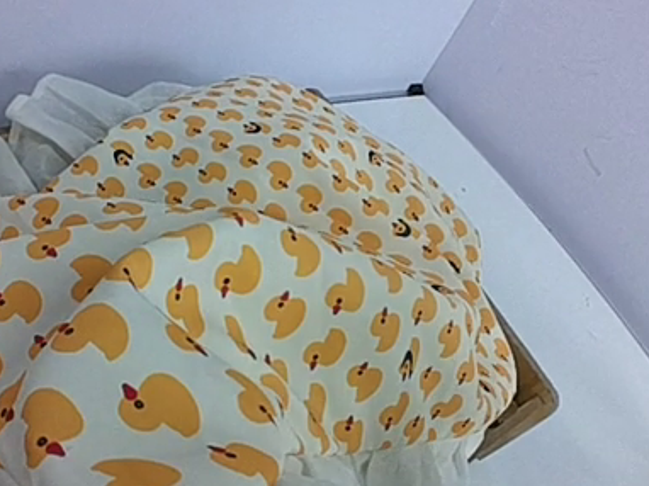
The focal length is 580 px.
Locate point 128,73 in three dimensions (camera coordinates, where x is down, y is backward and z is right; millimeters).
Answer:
(-177, -558, -200)

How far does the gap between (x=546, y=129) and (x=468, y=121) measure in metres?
0.142

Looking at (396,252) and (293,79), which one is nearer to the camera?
(396,252)

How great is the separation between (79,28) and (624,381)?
75.7cm

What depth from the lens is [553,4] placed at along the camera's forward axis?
0.765m

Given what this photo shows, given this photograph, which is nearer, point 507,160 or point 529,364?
point 529,364

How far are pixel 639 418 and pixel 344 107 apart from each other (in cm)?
58.0

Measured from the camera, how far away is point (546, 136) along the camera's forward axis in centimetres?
83.4

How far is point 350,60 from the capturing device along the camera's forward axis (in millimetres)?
794

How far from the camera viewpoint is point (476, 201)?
790mm

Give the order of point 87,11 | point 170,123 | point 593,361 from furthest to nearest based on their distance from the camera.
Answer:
point 593,361, point 87,11, point 170,123

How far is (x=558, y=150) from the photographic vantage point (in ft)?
2.705

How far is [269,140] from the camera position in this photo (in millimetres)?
371

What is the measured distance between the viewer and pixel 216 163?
1.142ft

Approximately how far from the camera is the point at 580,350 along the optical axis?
0.676 meters

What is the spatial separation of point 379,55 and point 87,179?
1.968 ft

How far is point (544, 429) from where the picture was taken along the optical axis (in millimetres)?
563

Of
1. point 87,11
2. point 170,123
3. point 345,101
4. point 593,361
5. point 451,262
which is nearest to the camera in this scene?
point 170,123

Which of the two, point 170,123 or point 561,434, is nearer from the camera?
point 170,123

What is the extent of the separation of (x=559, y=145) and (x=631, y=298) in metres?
0.252

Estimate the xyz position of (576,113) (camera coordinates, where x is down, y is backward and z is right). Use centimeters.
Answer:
(-19.4, -78.9, 37.4)

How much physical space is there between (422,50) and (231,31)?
392 mm

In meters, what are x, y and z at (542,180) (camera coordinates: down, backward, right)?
(-0.098, -0.856, 0.340)
